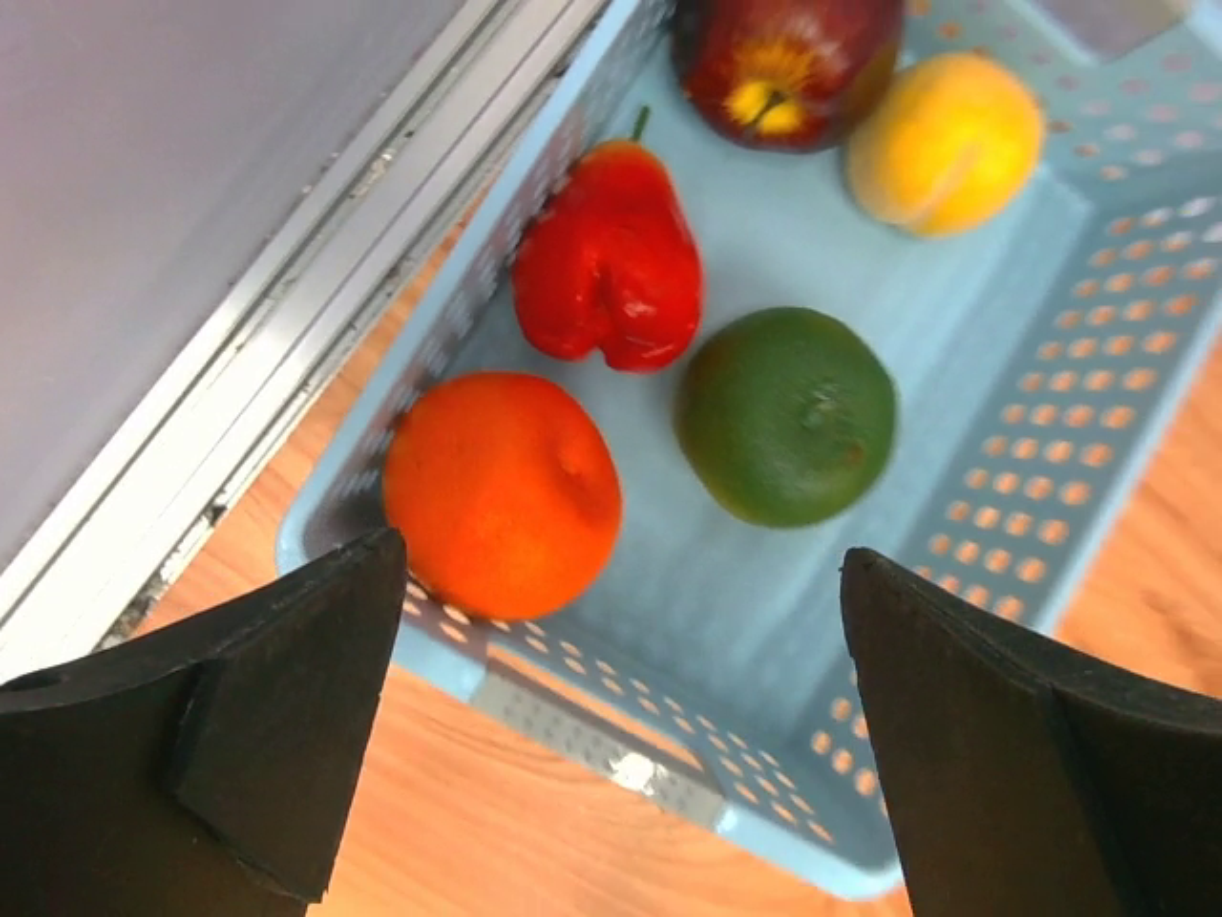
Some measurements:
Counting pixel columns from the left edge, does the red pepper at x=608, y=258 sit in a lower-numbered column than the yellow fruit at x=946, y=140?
yes
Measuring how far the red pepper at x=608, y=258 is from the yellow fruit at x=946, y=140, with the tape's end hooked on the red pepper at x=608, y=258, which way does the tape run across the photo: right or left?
right
